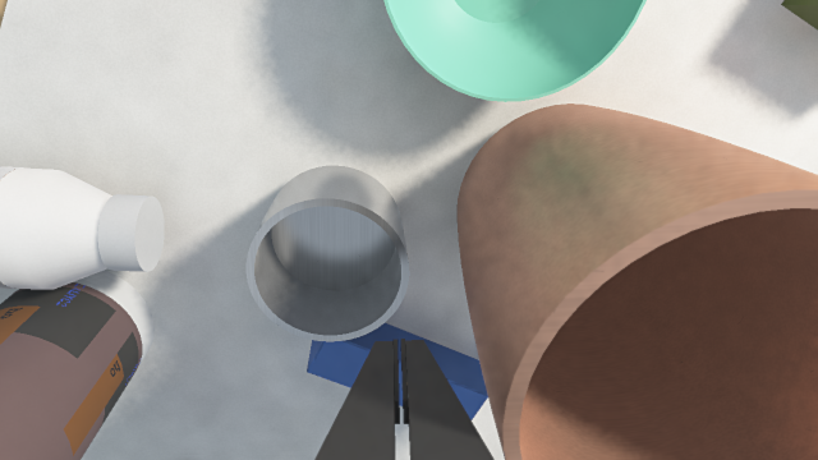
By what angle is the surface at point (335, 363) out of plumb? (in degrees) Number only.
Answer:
90
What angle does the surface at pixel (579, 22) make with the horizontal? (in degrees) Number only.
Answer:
46
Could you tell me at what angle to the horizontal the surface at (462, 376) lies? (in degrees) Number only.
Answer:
90
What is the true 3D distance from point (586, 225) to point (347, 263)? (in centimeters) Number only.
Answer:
13.9
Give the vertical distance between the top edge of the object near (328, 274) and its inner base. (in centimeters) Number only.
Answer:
3.5
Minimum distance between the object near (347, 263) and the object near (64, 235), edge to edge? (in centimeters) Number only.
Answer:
4.1
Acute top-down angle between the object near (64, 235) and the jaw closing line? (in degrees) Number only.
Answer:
6
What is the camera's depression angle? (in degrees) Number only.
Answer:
66
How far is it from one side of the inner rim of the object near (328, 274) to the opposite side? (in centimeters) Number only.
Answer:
5.5
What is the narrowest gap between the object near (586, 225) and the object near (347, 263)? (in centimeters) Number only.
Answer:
2.0
